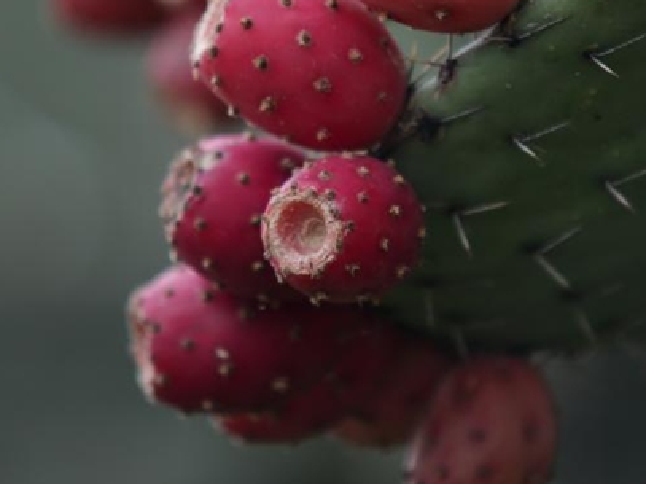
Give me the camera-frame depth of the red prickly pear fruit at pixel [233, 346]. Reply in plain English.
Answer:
The distance between the lens and the red prickly pear fruit at pixel [233, 346] is 694 mm.
